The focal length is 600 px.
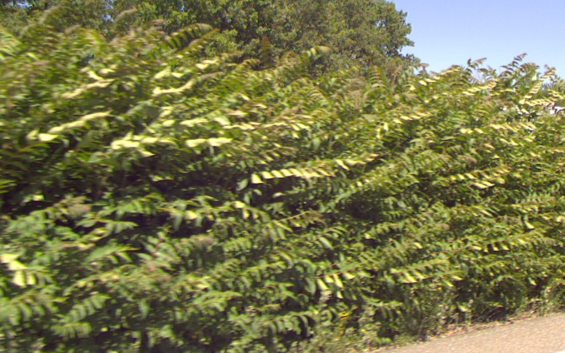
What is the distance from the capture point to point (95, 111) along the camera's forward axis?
4.26 m

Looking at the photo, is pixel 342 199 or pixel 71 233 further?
pixel 342 199

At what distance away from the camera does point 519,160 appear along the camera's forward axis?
6.94 metres

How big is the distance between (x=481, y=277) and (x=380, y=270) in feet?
3.69

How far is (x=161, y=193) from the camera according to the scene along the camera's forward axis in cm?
444

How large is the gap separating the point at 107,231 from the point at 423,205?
2.97m

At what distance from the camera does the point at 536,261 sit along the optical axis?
5.44 meters

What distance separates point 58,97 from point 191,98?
133 centimetres

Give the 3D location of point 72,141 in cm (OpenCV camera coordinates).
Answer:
(-147, -24, 420)

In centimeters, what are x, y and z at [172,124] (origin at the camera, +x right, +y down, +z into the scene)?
(-81, -37, 439)

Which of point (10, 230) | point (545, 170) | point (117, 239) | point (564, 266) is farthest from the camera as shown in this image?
point (545, 170)

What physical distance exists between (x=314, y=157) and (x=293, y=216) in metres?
0.97

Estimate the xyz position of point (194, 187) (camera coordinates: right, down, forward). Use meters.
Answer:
(-0.64, 0.07, 4.36)

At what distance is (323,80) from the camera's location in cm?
614

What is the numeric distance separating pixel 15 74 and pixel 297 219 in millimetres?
2175

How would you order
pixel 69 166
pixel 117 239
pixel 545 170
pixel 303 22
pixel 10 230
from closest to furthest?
pixel 10 230 → pixel 69 166 → pixel 117 239 → pixel 545 170 → pixel 303 22

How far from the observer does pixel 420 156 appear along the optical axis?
5285 millimetres

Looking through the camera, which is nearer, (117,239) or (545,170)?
(117,239)

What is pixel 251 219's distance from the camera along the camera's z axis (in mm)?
4424

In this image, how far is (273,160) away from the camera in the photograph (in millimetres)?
4532

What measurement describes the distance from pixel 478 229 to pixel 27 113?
3.77m

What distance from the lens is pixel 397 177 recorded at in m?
4.84

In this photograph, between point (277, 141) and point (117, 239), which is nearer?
point (117, 239)
